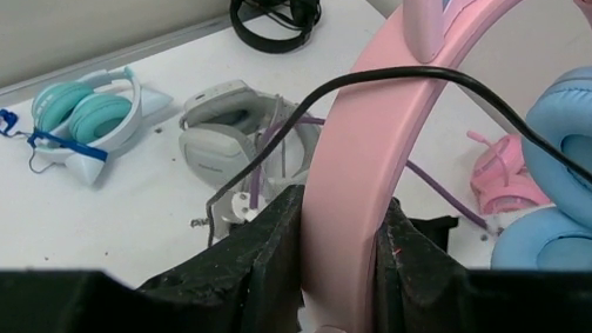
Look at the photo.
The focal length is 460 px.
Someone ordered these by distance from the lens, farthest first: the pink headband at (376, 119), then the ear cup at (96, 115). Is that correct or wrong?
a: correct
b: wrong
b
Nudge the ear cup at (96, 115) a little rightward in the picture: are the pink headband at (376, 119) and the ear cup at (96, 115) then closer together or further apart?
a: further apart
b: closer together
b
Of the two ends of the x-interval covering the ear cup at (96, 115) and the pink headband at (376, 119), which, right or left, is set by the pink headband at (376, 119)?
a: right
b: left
a
